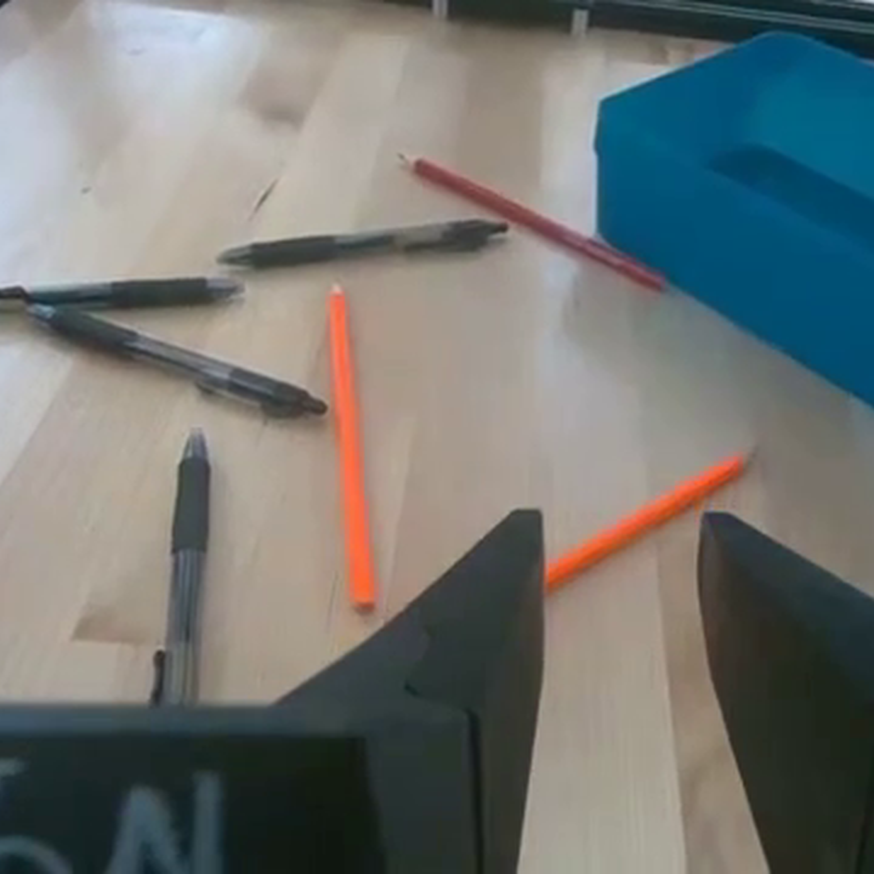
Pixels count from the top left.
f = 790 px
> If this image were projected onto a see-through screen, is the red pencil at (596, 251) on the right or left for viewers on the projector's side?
Right.
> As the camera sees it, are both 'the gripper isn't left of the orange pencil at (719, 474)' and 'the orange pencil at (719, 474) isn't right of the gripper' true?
No.
